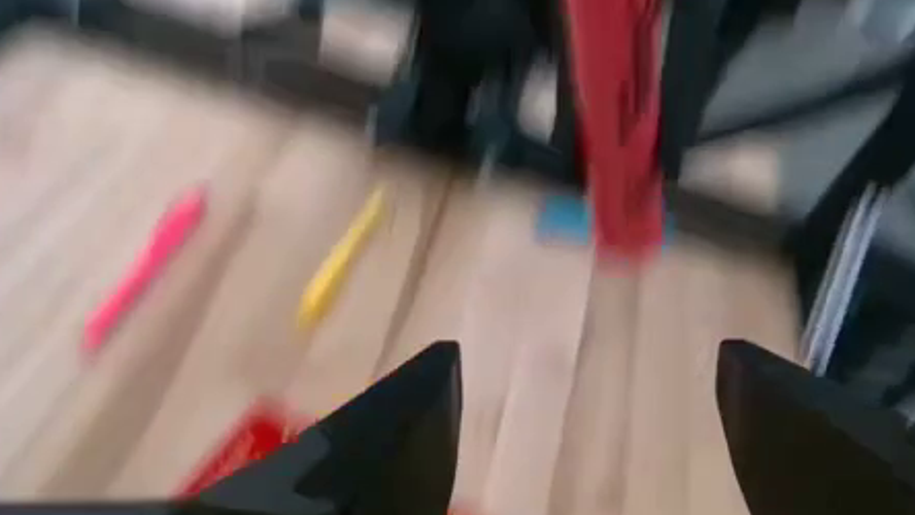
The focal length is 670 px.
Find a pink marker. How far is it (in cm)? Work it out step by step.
Position in the image: (184, 215)
Edge pixels: (82, 346), (204, 190)
Size in the image = sqrt((204 - 82)**2 + (346 - 190)**2) = 198 px
Real size ~ 14.2 cm
Depth = focal length * real size / size in the image = 670 * 14.2 / 198 = 48.1 cm
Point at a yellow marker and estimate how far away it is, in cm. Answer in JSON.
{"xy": [320, 291], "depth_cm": 47.4}
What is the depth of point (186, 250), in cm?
47.3
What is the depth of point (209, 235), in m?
0.486
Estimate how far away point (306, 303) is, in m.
0.466
